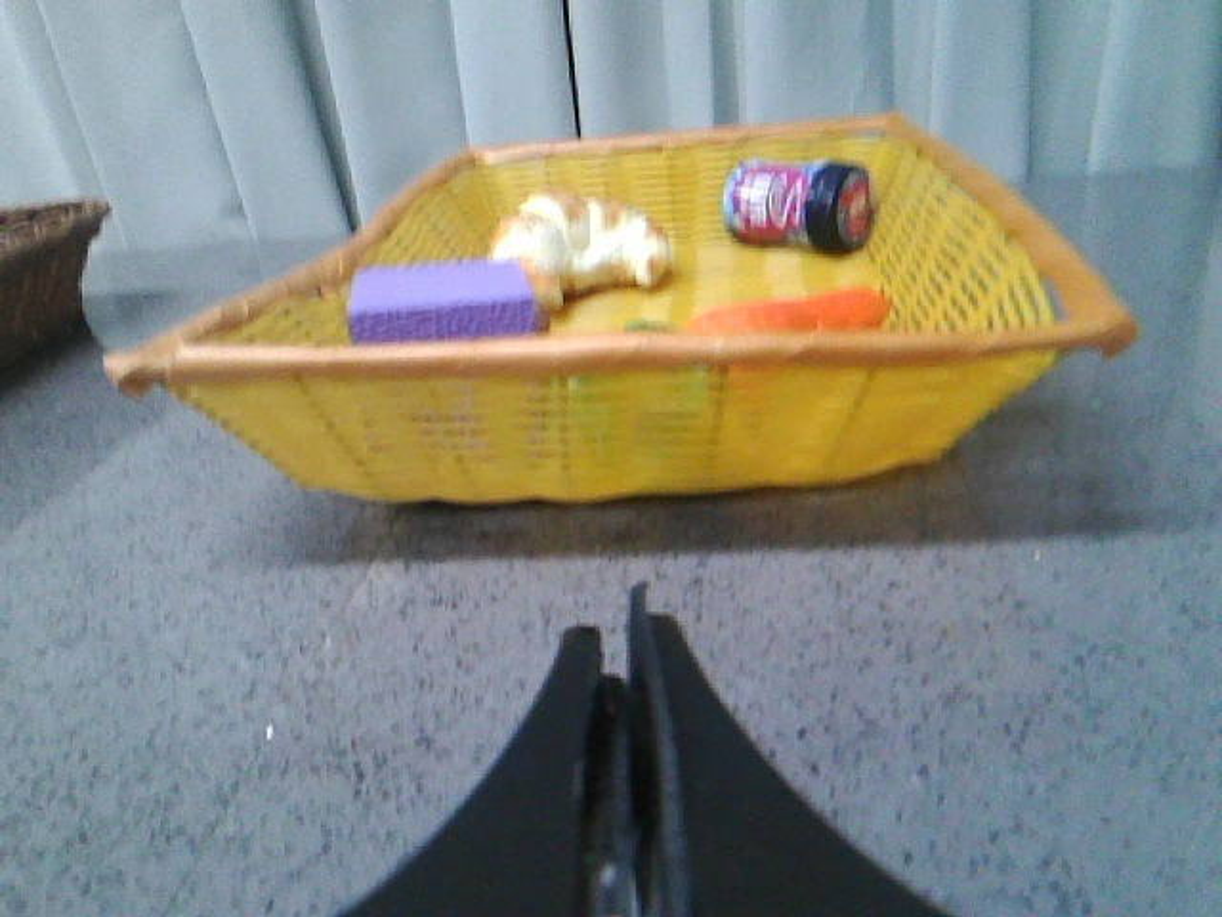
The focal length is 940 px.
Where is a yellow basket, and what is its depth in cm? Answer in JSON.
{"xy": [579, 411], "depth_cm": 27.0}
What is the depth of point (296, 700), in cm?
25.3
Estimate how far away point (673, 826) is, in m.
0.07
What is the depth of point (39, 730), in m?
0.25
